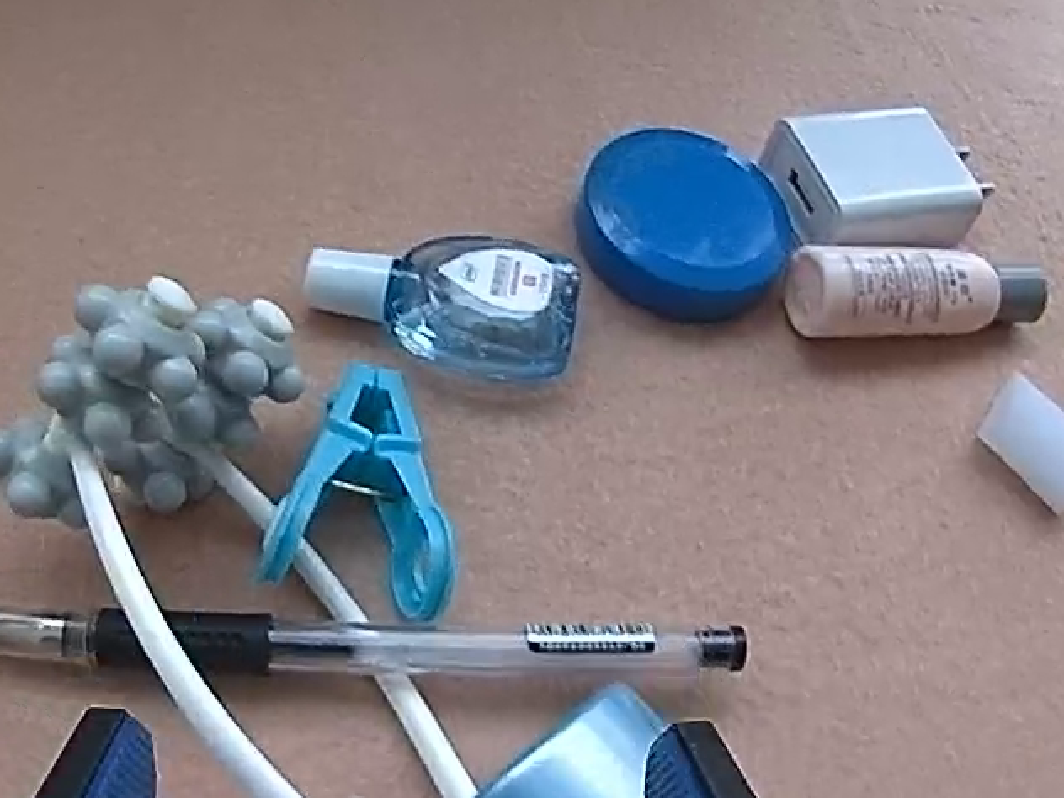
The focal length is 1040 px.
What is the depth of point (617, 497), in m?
0.20
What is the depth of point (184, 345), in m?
0.16
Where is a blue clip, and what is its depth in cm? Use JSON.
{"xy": [371, 438], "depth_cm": 18.0}
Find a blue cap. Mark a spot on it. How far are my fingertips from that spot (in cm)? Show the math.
Where the fingertips would meet: at (397, 725), depth: about 13.1 cm
Blue cap: at (679, 224), depth: about 21.7 cm
Ahead = object depth - fingertip depth = 21.7 - 13.1 = 8.6 cm
Right of the fingertips: about 6.2 cm
Down from the fingertips: about -8.6 cm
Distance = sqrt(ahead^2 + right^2 + down^2) = sqrt(8.6^2 + 6.2^2 + (-8.6)^2) = 13.7 cm
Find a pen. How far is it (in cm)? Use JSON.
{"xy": [239, 643], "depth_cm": 17.2}
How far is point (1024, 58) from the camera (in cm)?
28.5
